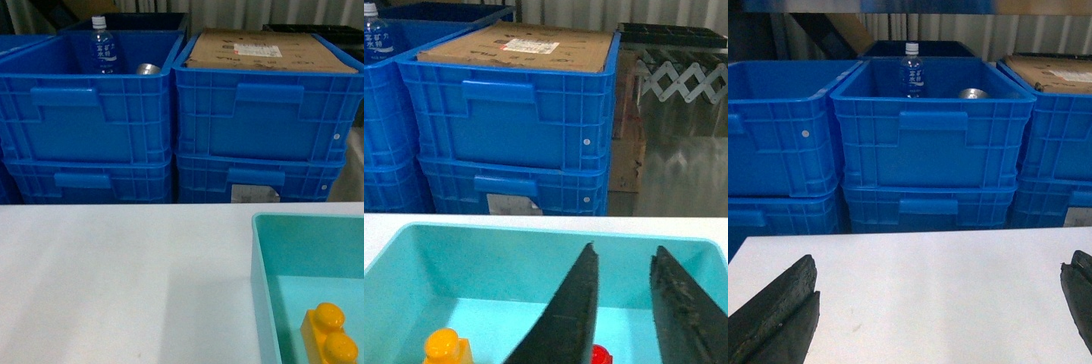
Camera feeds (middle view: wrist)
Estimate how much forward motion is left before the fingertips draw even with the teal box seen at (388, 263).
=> The along-axis distance from the fingertips to the teal box seen at (388, 263) works out to 15.3 cm.
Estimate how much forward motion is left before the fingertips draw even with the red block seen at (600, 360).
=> The along-axis distance from the fingertips to the red block seen at (600, 360) works out to 8.0 cm.
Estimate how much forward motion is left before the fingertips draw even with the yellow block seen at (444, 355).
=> The along-axis distance from the fingertips to the yellow block seen at (444, 355) works out to 8.6 cm.
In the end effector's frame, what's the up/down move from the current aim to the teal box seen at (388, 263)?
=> In tool coordinates, the vertical delta from the gripper's pointing axis to the teal box seen at (388, 263) is 15.5 cm down.
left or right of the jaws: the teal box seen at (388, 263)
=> For alignment with the teal box seen at (388, 263), the direction of travel is left.
